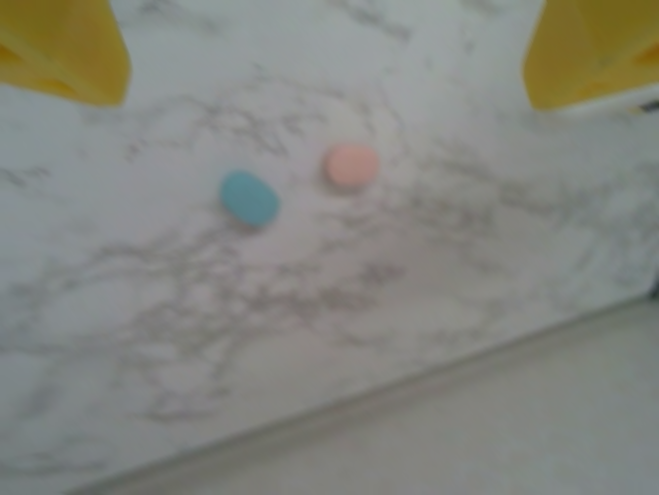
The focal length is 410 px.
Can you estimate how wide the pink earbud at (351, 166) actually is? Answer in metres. approximately 0.041 meters
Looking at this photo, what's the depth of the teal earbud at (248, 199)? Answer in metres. approximately 0.391 meters
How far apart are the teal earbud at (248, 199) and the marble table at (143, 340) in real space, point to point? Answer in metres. approximately 0.184 meters
